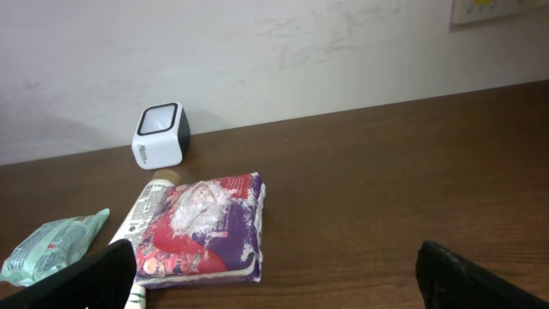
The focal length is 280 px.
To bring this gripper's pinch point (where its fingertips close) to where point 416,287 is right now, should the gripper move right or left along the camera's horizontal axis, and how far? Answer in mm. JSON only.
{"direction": "right", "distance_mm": 129}

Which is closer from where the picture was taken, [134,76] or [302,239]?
[302,239]

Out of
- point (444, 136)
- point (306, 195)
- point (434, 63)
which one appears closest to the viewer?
point (306, 195)

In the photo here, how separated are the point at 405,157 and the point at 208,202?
29.8cm

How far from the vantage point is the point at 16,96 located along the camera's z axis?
61.4cm

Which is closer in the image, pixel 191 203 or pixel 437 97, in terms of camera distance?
pixel 191 203

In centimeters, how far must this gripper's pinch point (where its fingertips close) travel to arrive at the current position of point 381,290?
20.5

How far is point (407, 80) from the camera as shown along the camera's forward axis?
57.8 centimetres

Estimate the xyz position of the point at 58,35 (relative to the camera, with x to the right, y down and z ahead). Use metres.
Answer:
(-0.424, -0.234, 0.548)

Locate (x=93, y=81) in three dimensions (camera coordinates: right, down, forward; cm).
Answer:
(-38.4, -15.5, 59.2)

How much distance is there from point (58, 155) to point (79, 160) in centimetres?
9.3

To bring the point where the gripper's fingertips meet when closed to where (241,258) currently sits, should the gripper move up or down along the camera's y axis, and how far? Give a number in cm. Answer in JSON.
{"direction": "down", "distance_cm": 6.2}

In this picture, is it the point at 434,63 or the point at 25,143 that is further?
the point at 25,143

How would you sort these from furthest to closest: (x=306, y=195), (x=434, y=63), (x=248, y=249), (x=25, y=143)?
(x=25, y=143), (x=434, y=63), (x=306, y=195), (x=248, y=249)

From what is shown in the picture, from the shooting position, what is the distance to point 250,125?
63.4 cm

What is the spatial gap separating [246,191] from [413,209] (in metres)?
0.197

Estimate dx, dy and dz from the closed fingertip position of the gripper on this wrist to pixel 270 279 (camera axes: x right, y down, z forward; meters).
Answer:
(-0.001, 0.093, 0.187)

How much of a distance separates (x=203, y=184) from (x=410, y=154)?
311mm

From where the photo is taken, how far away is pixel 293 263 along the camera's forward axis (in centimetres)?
29.2

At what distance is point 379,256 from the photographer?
281 mm

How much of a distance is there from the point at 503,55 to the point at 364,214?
488mm

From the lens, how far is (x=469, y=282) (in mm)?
70

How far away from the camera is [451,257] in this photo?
78mm

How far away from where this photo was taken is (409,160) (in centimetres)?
41.4

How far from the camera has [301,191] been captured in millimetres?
395

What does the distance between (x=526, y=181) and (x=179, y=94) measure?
59.8 centimetres

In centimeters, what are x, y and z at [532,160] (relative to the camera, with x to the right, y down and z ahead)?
(34.3, 1.0, 36.3)
